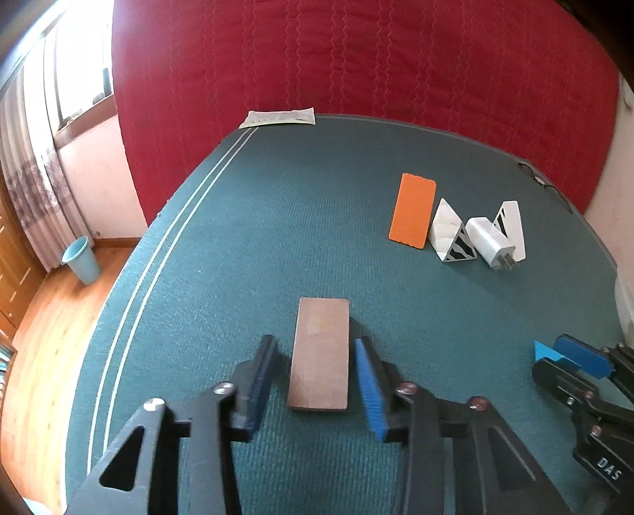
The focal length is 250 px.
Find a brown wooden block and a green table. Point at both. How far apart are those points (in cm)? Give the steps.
Brown wooden block: pixel (322, 353), depth: about 11.3 cm
Green table: pixel (277, 238), depth: about 18.6 cm
Offset across the image: about 7.4 cm
Depth offset = 18.6 - 11.3 = 7.3 cm
Distance = sqrt(offset across the image^2 + depth offset^2) = sqrt(7.4^2 + 7.3^2) = 10.4 cm
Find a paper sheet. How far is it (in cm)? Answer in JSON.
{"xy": [279, 116], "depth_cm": 41.2}
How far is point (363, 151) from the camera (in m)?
0.311
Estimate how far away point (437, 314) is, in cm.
14.4
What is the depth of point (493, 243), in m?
0.159
